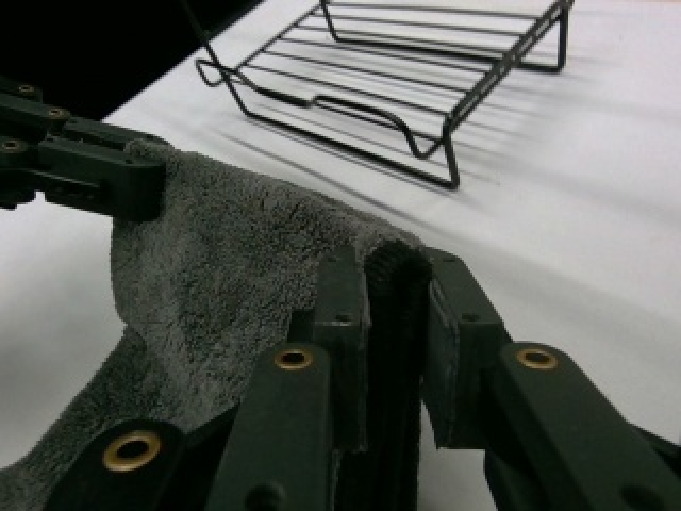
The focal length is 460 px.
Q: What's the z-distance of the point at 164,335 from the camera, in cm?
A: 18cm
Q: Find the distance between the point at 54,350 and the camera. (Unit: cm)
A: 26cm
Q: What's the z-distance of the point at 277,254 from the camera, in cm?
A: 13cm
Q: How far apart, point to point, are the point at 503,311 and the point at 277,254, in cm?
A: 10cm
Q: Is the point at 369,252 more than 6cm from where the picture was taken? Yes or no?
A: yes
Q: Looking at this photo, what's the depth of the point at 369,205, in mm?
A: 252mm
